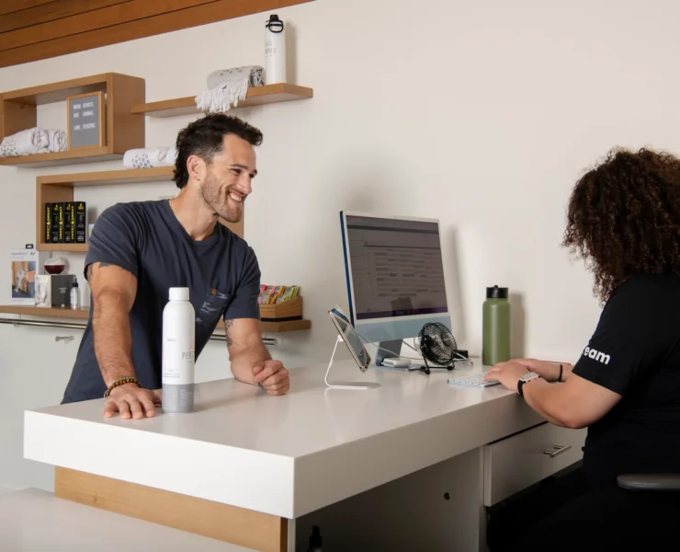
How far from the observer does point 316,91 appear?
3086mm

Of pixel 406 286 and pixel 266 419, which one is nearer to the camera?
pixel 266 419

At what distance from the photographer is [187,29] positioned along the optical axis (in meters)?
3.44

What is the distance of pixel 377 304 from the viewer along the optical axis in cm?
237

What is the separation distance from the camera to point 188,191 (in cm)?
218

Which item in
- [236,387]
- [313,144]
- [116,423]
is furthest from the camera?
[313,144]

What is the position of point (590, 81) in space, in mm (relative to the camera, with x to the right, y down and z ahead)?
(778, -604, 2512)

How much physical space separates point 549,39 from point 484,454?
138cm

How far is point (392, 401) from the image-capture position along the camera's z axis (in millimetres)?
1878

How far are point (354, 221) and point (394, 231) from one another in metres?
0.20

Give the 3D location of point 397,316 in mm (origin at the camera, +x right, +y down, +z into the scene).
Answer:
(174, 121, 2443)

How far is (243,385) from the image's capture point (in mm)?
2072

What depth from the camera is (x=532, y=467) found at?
2.14 meters

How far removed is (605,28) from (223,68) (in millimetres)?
1539

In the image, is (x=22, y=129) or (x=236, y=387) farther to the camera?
(x=22, y=129)

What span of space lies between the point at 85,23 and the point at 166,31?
0.55 meters

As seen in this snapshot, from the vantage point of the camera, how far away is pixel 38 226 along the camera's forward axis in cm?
373

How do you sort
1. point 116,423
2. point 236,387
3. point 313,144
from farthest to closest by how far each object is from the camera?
point 313,144 > point 236,387 > point 116,423

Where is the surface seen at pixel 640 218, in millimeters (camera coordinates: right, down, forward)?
(652, -125, 1755)

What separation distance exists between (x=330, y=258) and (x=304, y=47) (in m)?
0.82

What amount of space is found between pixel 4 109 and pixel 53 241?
732 mm

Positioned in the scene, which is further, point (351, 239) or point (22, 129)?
point (22, 129)

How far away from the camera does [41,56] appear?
4.00 m
